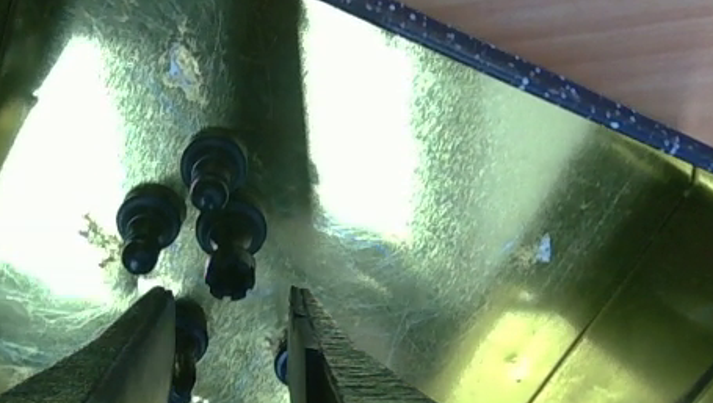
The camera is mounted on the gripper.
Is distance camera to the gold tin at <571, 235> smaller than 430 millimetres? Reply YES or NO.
YES
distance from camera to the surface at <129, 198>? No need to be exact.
160 millimetres
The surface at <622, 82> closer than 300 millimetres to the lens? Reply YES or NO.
YES
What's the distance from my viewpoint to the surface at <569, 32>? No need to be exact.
166 millimetres
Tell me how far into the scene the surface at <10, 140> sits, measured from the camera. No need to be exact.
149 millimetres
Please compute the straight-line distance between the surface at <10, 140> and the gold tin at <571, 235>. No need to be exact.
142 millimetres
